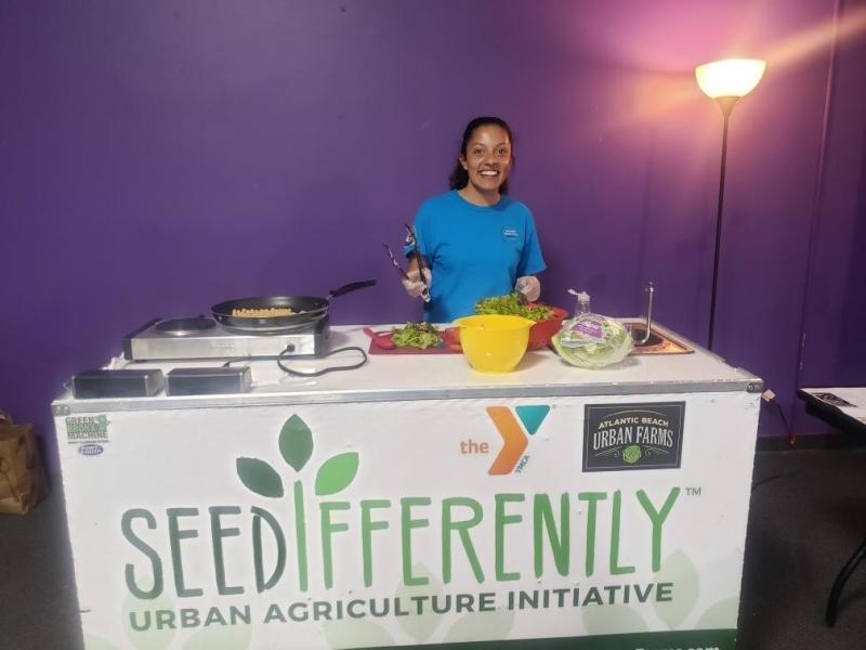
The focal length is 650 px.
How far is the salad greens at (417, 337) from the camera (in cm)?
173.2
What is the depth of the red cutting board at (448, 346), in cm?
171.5
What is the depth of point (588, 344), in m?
1.50
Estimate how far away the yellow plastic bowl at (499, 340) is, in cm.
147.2
